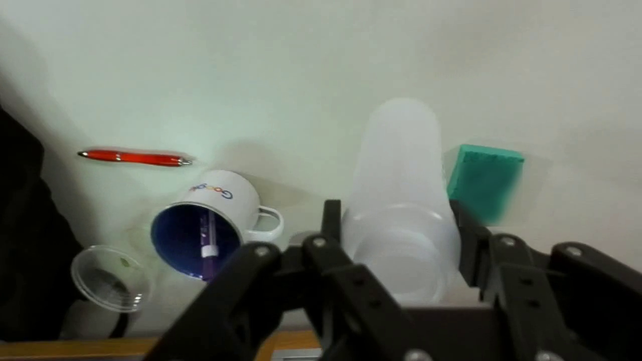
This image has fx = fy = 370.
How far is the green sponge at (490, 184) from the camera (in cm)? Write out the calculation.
Real size ~ 6.8 cm
Endpoints: (453, 171), (512, 192)
Apparent size = sqrt((512 - 453)**2 + (192 - 171)**2) = 63 px
Distance from the camera = focal length * real size / apparent size = 370 * 6.8 / 63 = 39.9 cm
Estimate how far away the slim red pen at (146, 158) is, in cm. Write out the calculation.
Real size ~ 13.2 cm
Endpoints: (77, 153), (192, 162)
Apparent size = sqrt((192 - 77)**2 + (162 - 153)**2) = 115 px
Distance from the camera = focal length * real size / apparent size = 370 * 13.2 / 115 = 42.5 cm
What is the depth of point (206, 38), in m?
0.369
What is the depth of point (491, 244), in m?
0.124
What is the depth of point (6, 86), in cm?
41.6
